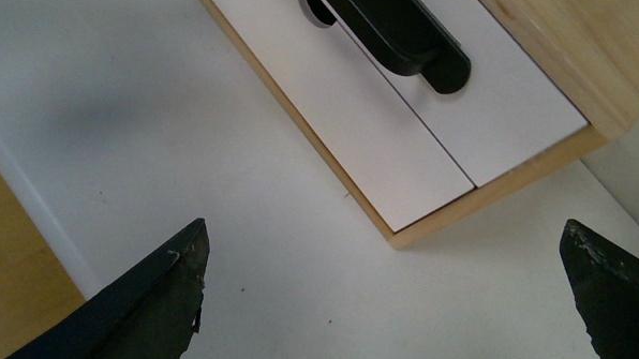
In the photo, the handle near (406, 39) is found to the right of the gripper.
